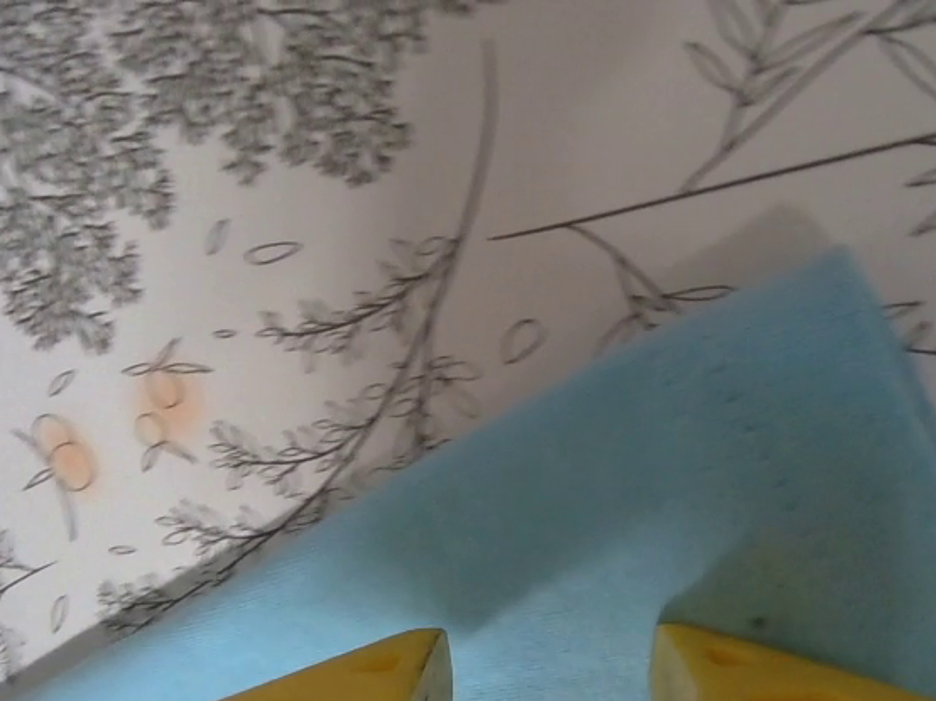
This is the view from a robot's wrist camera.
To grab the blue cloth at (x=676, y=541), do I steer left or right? right
